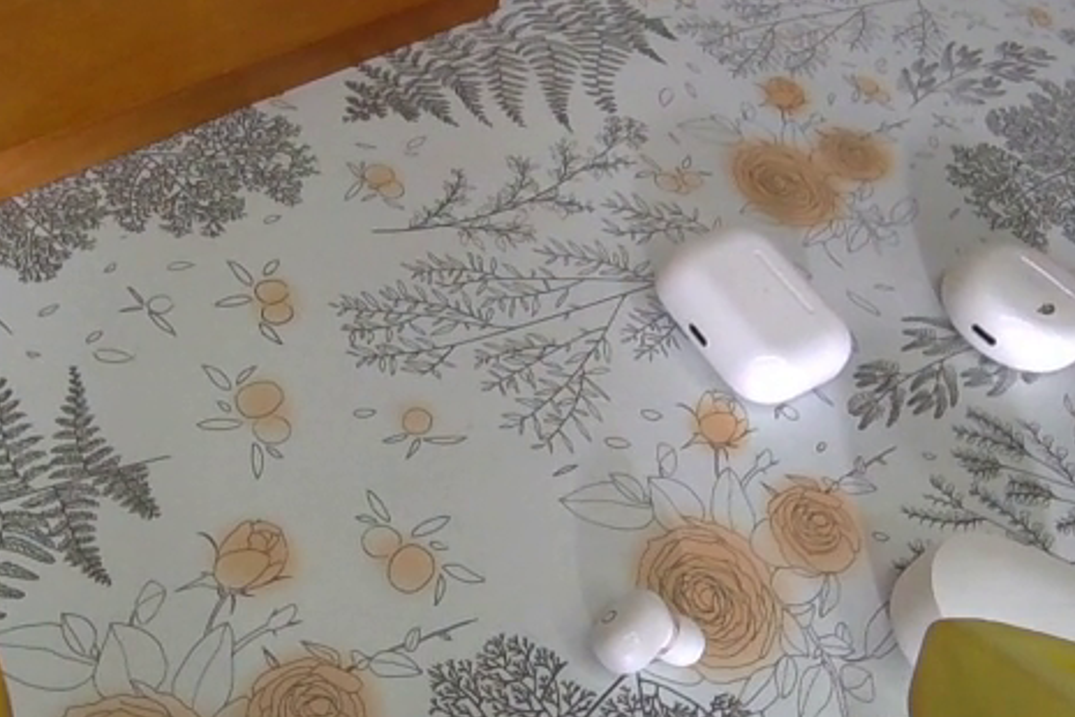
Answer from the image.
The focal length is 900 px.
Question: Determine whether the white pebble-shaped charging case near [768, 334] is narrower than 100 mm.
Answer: Yes

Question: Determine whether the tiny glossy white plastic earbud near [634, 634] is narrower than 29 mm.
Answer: Yes

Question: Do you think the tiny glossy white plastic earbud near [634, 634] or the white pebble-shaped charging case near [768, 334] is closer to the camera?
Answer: I'd say the tiny glossy white plastic earbud.

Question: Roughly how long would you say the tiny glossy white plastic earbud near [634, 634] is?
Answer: My estimate is 26 mm.

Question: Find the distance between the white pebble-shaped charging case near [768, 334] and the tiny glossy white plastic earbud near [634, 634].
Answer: Around 101 mm, point to point.

